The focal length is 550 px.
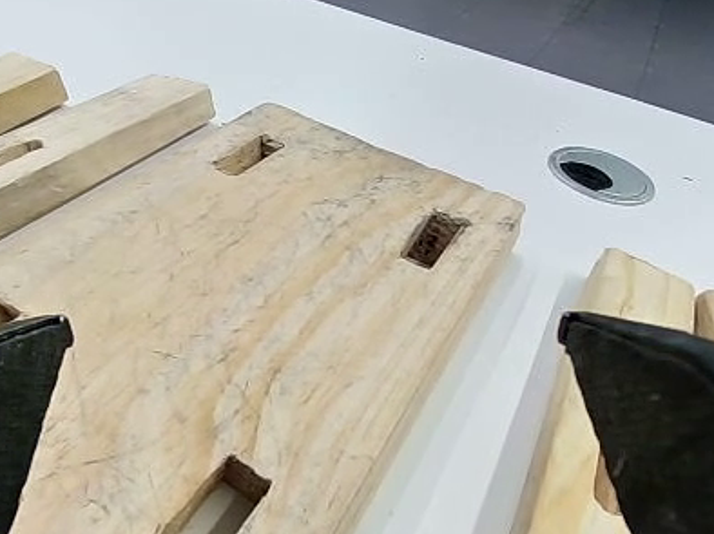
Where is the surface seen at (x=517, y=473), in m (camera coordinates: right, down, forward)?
(0.050, 0.065, 0.174)

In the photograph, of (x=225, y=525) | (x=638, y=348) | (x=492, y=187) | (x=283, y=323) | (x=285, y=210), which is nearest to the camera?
(x=638, y=348)

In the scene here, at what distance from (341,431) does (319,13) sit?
408mm

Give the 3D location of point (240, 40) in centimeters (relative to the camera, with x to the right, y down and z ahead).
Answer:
(-8.4, -16.2, 39.8)

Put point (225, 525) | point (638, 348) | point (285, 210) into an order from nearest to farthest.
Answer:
point (638, 348), point (225, 525), point (285, 210)

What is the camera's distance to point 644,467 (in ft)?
0.242

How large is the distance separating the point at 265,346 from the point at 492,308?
0.108 m

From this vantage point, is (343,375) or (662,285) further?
(662,285)

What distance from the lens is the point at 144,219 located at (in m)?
0.195

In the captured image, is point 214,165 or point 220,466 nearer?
point 220,466

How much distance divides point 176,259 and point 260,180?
0.194ft

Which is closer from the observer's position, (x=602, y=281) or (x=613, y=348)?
(x=613, y=348)

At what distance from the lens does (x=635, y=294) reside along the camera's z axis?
21.9 cm

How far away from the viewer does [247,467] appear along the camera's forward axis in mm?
132

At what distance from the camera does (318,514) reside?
126 millimetres

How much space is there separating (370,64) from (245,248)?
25.5 centimetres

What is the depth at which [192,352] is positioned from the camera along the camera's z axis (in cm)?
15.5

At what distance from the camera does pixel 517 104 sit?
0.390 m

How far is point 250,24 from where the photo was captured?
0.425m

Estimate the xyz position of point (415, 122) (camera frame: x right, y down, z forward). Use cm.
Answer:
(3.6, -8.9, 34.8)

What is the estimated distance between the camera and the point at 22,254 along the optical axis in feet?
0.565

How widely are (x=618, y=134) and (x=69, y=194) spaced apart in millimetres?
332

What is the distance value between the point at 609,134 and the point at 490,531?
29.8 cm
